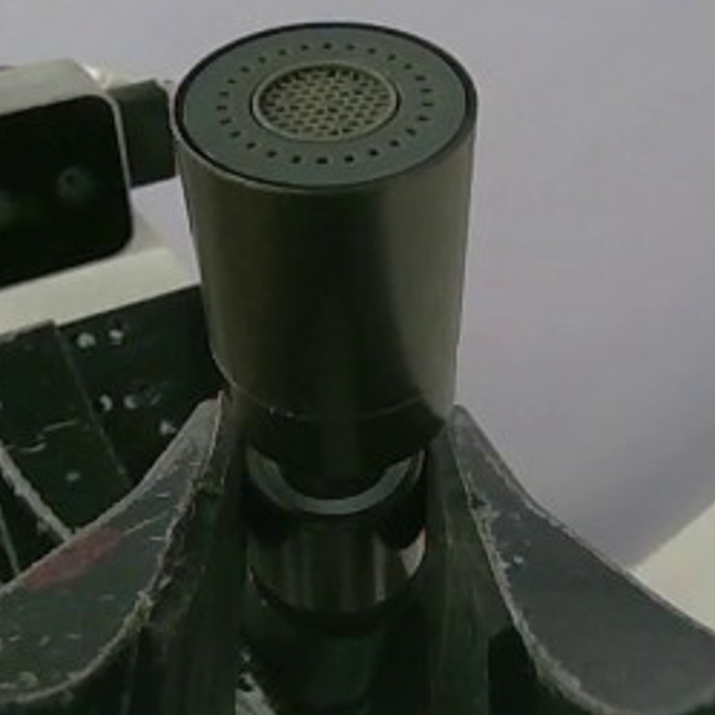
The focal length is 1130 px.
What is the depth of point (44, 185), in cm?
24.2
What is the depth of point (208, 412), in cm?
13.8
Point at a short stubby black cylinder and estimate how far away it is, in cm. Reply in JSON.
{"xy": [325, 136], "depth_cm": 10.4}
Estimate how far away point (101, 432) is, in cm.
20.9
